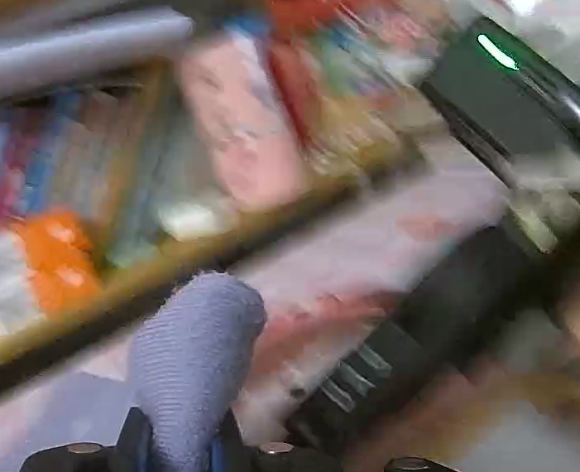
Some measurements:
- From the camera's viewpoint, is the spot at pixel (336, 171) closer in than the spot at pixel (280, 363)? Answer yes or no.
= no
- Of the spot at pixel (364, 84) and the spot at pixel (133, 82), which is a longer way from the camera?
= spot at pixel (364, 84)
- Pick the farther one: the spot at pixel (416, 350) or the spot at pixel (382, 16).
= spot at pixel (382, 16)
